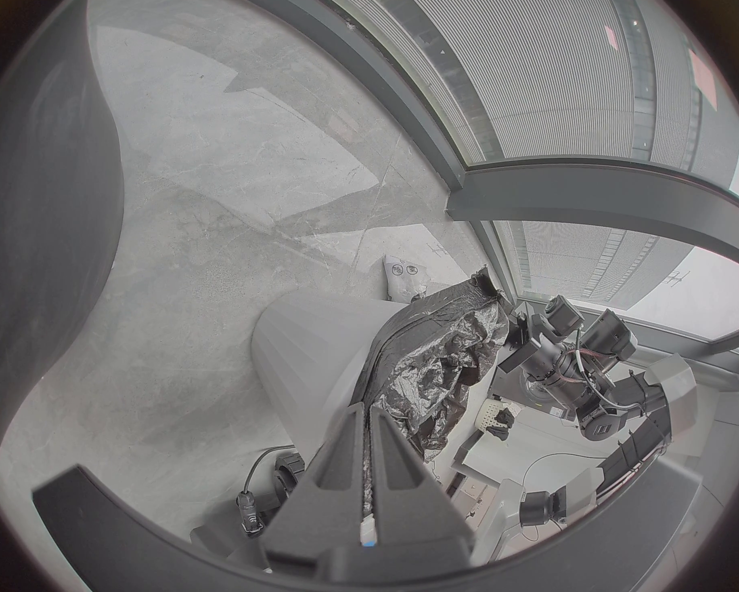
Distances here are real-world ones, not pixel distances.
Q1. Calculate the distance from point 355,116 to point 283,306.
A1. 36.4 cm

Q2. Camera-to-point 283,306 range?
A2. 24.9 cm

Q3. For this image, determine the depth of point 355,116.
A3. 31.9 cm

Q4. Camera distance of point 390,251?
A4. 44.8 cm

